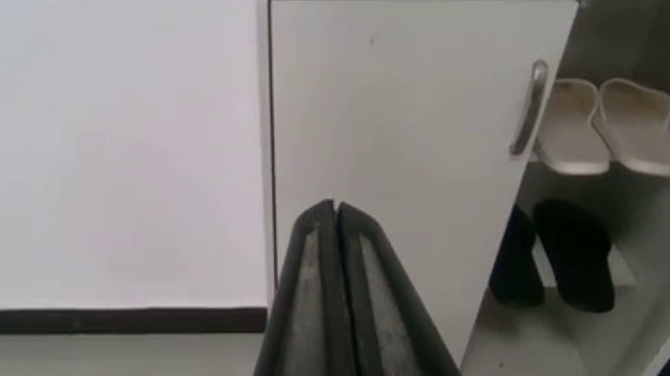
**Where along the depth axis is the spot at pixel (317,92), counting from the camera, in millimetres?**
590 millimetres

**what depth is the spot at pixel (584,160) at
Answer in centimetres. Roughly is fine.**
73 centimetres

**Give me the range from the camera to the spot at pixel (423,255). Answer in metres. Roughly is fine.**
0.75 metres

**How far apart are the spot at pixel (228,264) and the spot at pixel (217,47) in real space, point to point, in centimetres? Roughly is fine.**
45 centimetres

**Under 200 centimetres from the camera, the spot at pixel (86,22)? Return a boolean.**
True

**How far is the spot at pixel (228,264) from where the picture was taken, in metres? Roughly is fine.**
1.16 metres

